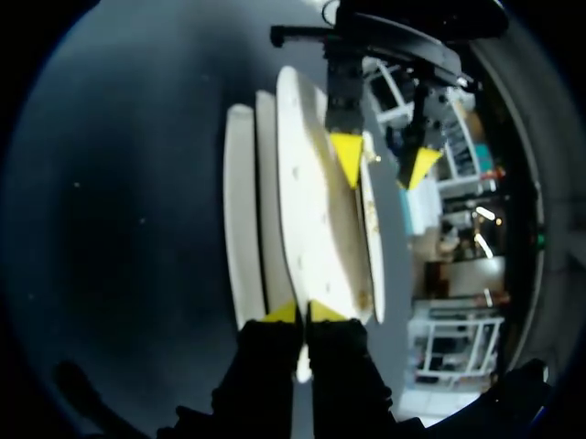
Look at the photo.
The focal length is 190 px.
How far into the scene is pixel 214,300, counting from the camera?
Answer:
0.115 m
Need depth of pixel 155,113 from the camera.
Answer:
0.091 m
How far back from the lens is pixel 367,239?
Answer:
0.161 m
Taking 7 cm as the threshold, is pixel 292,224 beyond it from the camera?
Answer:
Yes
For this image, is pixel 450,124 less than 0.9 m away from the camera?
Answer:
No
